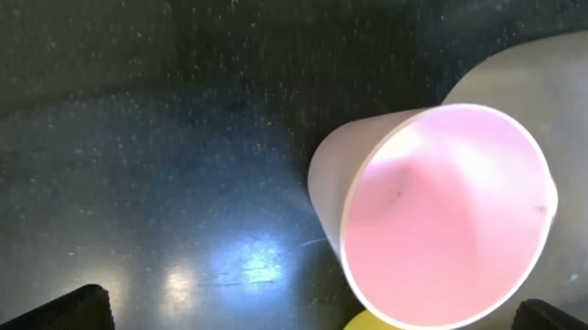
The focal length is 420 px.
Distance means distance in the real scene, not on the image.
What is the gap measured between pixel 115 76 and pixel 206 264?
0.094 m

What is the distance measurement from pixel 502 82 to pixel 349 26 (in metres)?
0.100

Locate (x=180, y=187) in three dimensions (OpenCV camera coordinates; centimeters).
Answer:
(-5.2, 1.1, 19.1)

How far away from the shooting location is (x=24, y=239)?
0.572ft

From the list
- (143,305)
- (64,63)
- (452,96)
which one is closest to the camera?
(64,63)

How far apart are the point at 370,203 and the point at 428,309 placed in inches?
3.00

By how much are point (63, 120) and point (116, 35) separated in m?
0.041

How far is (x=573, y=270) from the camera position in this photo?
0.915ft

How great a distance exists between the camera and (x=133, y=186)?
0.185 metres

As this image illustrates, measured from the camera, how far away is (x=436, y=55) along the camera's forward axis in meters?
0.222

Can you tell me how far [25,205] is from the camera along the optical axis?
17.3 cm

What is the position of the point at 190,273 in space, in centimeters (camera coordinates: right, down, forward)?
(-5.0, 5.2, 19.9)

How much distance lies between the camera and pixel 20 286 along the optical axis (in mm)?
177

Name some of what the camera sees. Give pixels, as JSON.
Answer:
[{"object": "pink cup", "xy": [448, 216]}]

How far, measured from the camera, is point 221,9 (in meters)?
0.186

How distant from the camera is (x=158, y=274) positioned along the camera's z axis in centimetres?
19.3

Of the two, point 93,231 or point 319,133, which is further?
point 319,133

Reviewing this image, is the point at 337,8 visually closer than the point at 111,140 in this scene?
No
